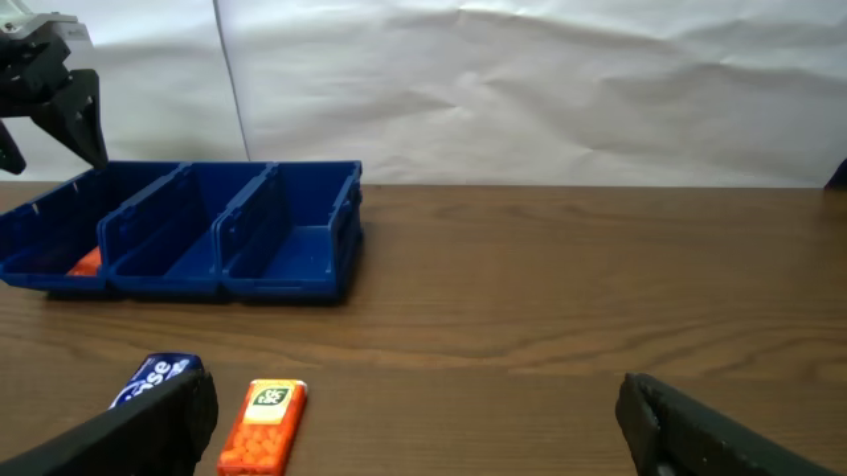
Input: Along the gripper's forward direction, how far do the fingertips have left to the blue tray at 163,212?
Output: around 12.2 in
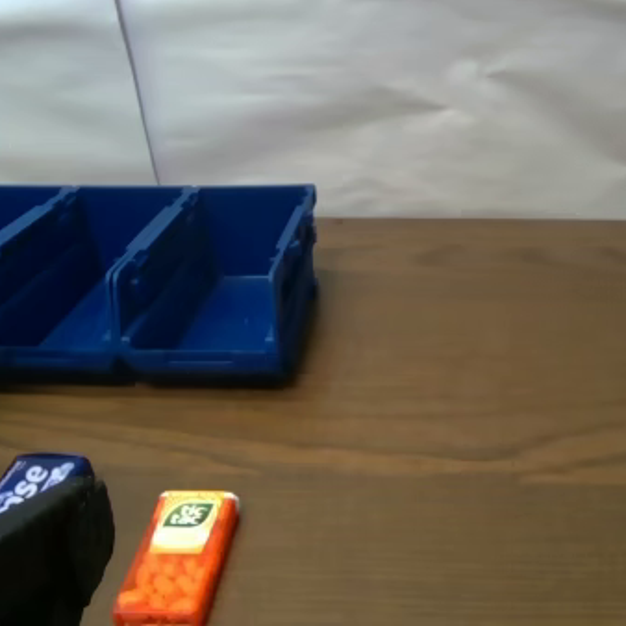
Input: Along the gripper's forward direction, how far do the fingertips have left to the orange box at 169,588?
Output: around 3.4 in
